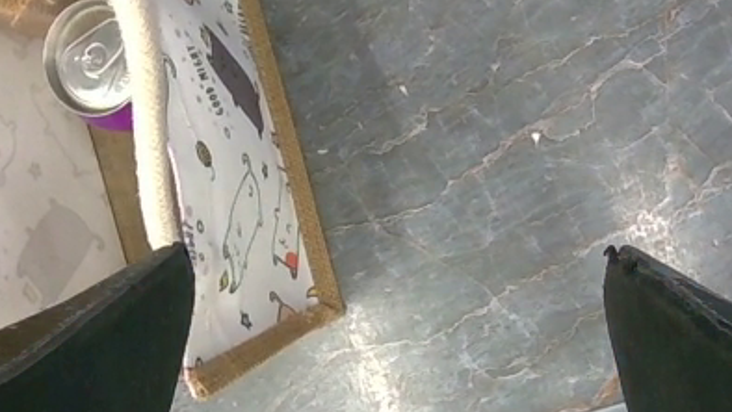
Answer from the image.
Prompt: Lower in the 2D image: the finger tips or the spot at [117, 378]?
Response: In the 2D image, the spot at [117, 378] appears lower than the finger tips.

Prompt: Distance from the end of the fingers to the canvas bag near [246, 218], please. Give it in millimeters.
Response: It's 210 millimeters.

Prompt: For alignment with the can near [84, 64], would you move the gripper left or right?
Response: Left, that's it.

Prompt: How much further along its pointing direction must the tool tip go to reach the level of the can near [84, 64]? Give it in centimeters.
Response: 17.4 centimeters in the pointing direction.

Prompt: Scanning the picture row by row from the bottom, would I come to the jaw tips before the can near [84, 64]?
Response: Yes.

